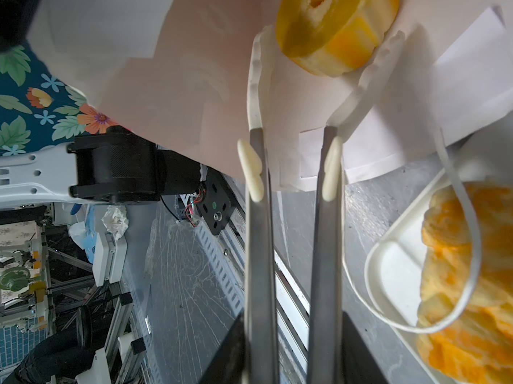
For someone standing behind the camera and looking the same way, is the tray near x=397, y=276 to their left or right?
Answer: right
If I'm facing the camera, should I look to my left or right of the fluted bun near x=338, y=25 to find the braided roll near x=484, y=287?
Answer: left
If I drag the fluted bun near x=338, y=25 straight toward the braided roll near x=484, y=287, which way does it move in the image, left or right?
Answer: right
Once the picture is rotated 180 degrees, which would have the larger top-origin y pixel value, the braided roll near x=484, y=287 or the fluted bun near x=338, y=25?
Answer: the fluted bun
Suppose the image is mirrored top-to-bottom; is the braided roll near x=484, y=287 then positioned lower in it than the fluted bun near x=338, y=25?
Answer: no
